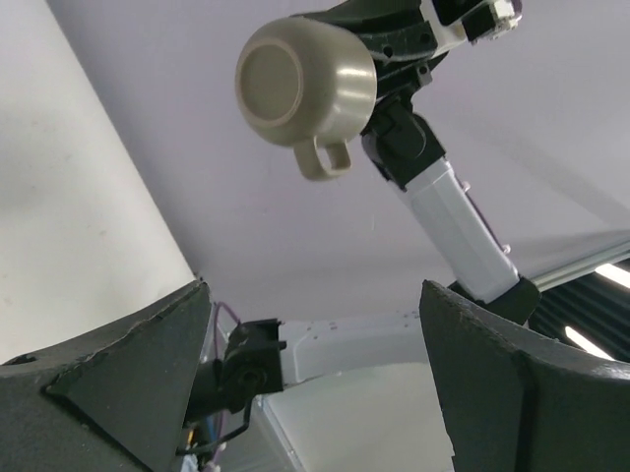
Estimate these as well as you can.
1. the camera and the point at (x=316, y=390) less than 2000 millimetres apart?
Yes
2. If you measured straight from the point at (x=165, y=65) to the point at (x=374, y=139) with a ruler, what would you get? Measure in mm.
423 millimetres
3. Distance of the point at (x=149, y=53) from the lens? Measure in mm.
604 millimetres
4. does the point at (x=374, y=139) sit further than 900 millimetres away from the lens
No
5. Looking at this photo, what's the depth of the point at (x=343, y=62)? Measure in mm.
182 millimetres
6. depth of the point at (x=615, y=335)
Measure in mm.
2652 millimetres
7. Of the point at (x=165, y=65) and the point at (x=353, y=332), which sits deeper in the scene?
The point at (x=165, y=65)
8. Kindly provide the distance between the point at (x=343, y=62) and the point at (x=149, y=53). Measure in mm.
547 millimetres
